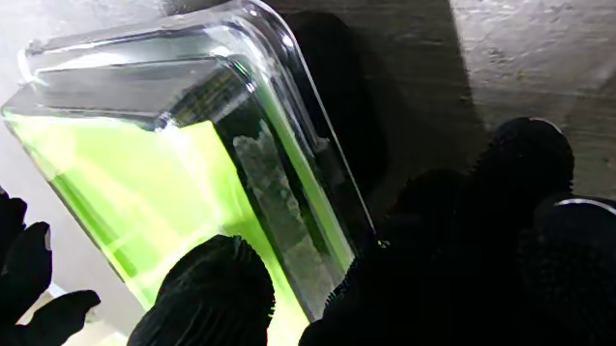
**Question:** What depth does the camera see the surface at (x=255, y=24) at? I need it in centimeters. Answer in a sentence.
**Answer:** The z-distance from the camera to the surface at (x=255, y=24) is 13.6 cm.

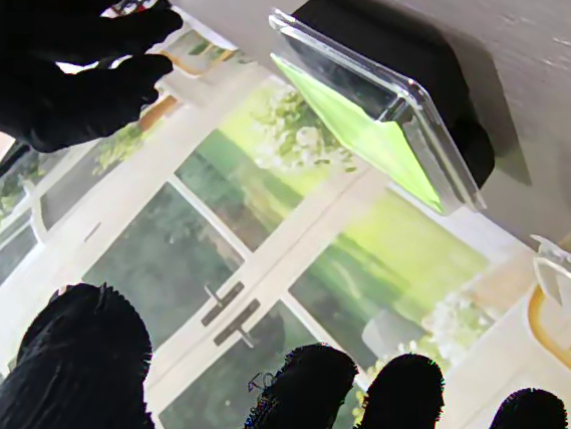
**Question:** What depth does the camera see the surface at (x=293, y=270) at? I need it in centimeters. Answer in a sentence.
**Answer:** The z-distance from the camera to the surface at (x=293, y=270) is 65.3 cm.

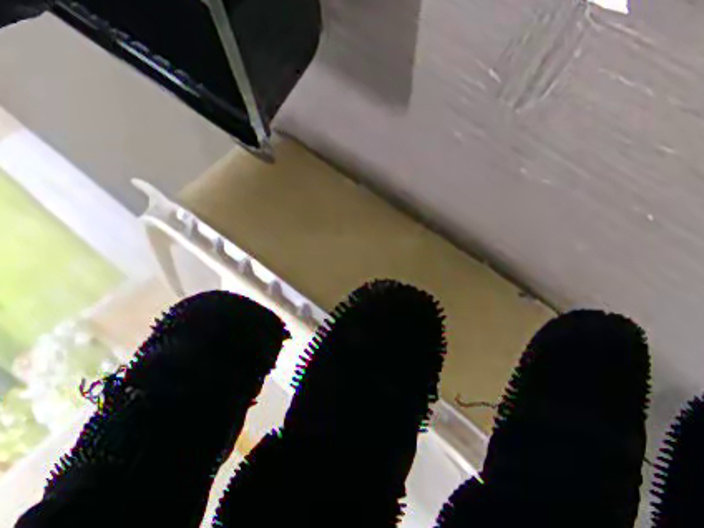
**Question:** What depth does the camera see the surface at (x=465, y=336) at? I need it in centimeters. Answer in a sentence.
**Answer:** The z-distance from the camera to the surface at (x=465, y=336) is 30.1 cm.

